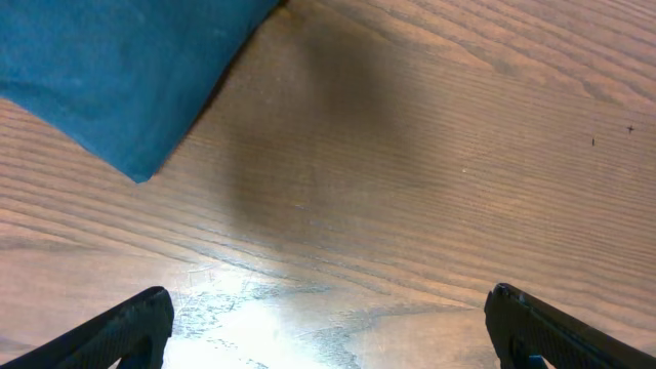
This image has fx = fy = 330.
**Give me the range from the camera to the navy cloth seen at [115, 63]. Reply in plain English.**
Maybe 16.3 centimetres.

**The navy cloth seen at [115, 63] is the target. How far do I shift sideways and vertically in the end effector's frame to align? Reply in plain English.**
You'd move 10.5 centimetres to the left and 5.5 centimetres up.

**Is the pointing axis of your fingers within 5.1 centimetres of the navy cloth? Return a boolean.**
False

